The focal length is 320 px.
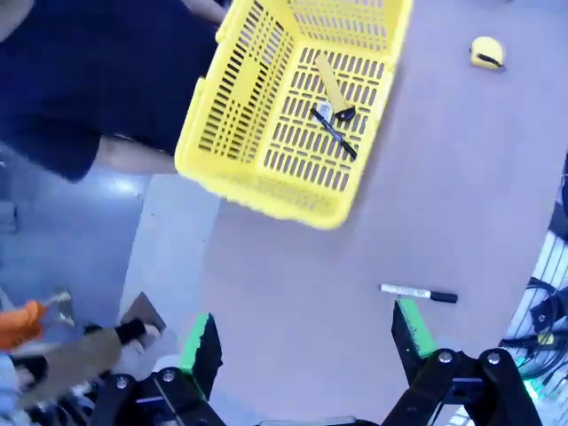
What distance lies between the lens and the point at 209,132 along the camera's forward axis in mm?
470

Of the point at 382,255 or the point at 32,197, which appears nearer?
the point at 382,255

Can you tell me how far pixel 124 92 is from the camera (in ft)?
1.628

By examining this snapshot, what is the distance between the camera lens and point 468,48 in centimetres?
45.6

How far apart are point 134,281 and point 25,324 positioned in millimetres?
1096

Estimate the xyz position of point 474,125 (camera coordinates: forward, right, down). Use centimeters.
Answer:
(46.1, 32.3, -15.4)

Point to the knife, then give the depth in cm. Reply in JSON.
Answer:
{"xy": [330, 82], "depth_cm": 53.1}

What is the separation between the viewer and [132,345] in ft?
6.130

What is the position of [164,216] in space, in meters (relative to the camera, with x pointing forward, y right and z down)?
(1.795, -0.692, 0.003)

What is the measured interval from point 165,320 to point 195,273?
0.400m

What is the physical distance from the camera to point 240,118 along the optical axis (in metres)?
0.509

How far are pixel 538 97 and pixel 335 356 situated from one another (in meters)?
0.603

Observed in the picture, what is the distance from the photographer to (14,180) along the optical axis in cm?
270.1

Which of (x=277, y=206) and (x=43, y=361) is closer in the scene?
(x=277, y=206)

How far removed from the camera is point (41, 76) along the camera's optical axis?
349mm

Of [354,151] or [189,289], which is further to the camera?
[189,289]

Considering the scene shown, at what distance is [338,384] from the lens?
21.32 inches

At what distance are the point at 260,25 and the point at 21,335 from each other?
2.593m

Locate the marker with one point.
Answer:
[417,293]
